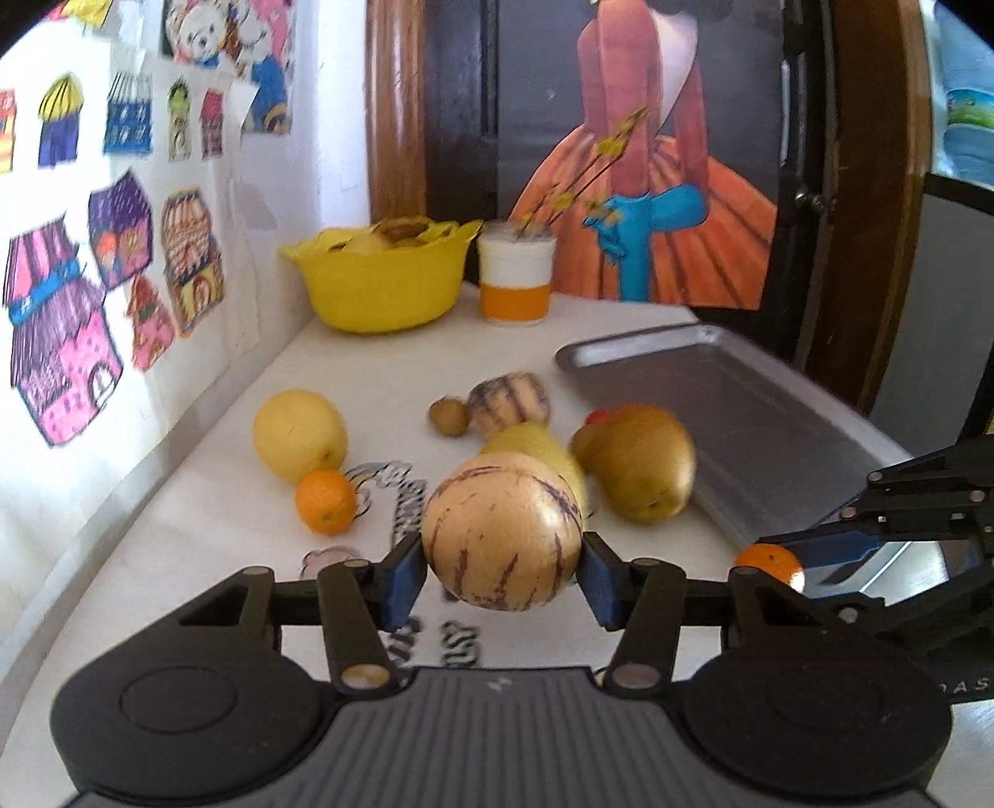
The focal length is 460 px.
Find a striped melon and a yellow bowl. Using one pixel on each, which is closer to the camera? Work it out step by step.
Striped melon: pixel (502, 532), depth ≈ 12.2 cm
Yellow bowl: pixel (383, 283), depth ≈ 40.1 cm
Comparison: 12.2 < 40.1
Answer: striped melon
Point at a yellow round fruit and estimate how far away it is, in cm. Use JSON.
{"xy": [299, 434], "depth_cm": 23.1}
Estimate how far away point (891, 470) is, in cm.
15.0
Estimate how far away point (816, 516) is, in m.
0.228
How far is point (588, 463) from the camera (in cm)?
24.4
